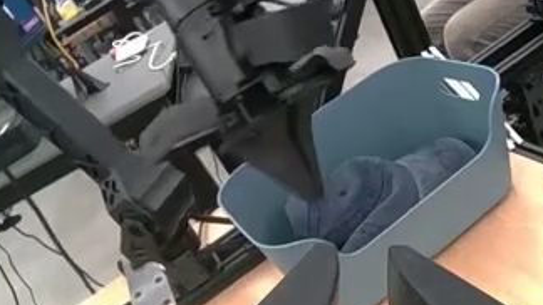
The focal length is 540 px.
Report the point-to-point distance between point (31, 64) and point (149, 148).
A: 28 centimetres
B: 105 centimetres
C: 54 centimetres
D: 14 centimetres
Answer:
D
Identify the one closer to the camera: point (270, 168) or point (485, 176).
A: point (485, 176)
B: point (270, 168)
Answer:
B
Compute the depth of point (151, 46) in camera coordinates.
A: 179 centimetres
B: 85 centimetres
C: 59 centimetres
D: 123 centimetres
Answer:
D
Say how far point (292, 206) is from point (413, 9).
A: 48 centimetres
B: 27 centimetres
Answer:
B
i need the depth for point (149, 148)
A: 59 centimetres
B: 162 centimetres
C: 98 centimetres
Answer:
A
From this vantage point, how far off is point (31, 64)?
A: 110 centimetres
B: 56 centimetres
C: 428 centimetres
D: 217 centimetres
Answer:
B
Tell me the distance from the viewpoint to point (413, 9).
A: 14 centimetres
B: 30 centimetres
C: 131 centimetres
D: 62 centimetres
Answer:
D
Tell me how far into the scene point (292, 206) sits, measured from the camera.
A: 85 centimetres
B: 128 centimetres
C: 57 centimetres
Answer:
C
